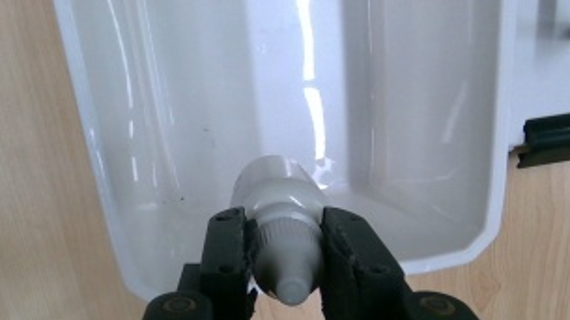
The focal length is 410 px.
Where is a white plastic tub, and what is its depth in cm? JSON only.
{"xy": [350, 85], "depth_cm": 28.6}
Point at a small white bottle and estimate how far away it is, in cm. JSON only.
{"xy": [281, 197], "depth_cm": 11.8}
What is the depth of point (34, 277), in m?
0.31
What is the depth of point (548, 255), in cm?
34.2
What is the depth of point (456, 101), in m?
0.20
